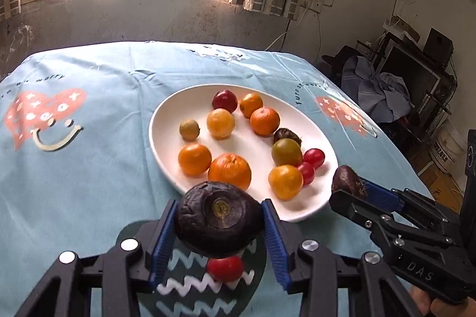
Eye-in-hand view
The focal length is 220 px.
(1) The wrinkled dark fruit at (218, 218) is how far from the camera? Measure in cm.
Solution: Looks like 10.3 centimeters.
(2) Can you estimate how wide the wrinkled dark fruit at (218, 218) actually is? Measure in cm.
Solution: That'd be about 4.1 centimeters.
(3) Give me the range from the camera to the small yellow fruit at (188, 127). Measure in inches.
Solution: 10.8 inches, roughly.
